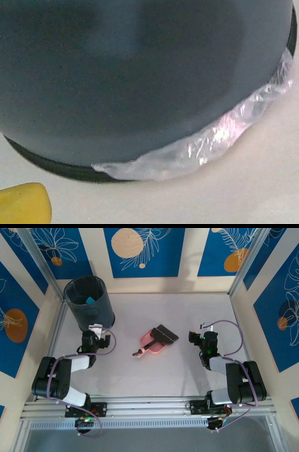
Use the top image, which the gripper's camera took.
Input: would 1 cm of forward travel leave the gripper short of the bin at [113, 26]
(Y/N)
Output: Y
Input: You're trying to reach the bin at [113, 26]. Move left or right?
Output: Left
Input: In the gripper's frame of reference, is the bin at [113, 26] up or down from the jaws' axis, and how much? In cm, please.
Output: Up by 4.6 cm
